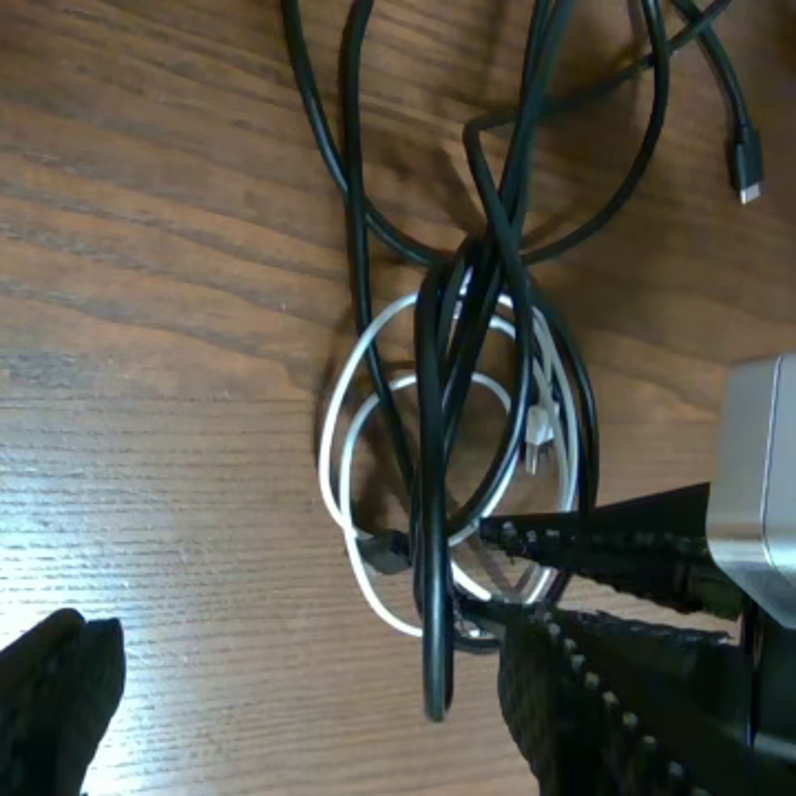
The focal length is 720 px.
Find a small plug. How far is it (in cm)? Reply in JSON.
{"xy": [744, 164], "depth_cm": 27.8}
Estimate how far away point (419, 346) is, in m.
0.20
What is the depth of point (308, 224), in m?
0.21
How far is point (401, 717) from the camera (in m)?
0.28
